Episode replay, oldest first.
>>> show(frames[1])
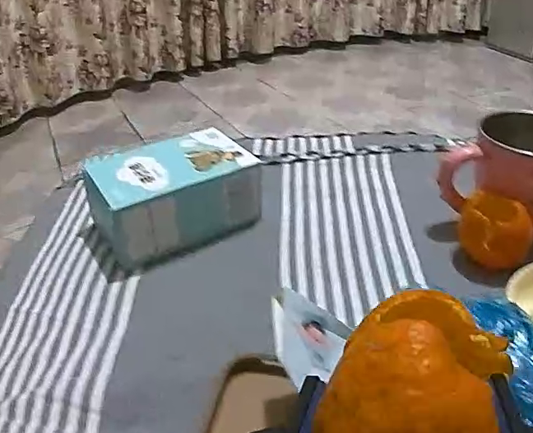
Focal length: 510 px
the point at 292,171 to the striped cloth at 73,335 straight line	0.221 m
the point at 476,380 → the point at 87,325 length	0.237 m
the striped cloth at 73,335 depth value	0.267 m
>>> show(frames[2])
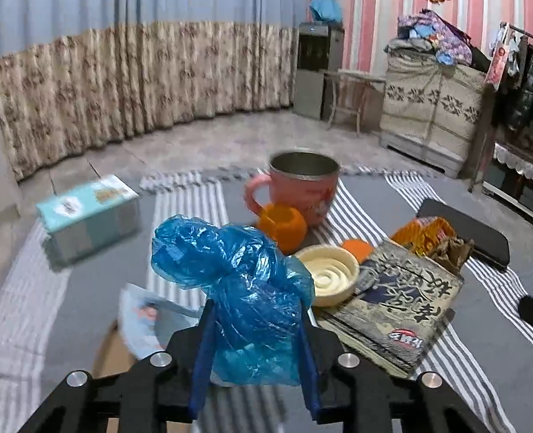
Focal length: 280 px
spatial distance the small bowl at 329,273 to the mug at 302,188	0.087 m
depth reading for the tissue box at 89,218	0.243 m
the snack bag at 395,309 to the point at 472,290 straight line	0.131 m
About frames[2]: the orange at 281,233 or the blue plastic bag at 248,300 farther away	the orange
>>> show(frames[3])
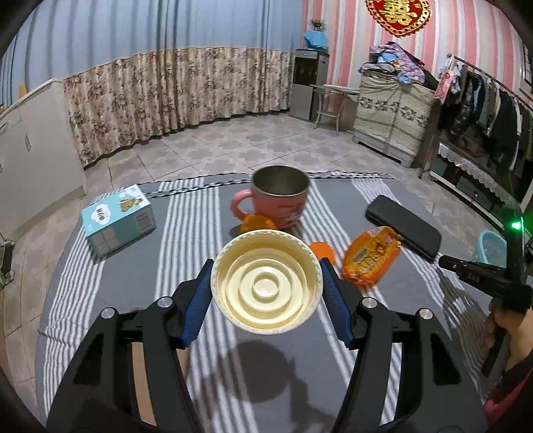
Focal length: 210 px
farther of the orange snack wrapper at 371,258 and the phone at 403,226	the phone
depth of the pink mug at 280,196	0.239 m
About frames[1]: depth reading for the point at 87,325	0.275 m
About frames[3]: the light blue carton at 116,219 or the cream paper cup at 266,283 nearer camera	the cream paper cup
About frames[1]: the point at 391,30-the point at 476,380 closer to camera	the point at 476,380
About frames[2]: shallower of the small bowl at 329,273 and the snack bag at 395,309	the snack bag
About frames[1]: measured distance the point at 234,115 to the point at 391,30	1.435 m
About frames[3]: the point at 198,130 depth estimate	2.067 m
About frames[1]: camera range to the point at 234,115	1.843 m
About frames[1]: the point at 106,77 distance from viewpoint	2.138 m
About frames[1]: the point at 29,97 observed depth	1.993 m
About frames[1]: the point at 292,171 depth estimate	0.413 m
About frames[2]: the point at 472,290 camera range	0.244 m
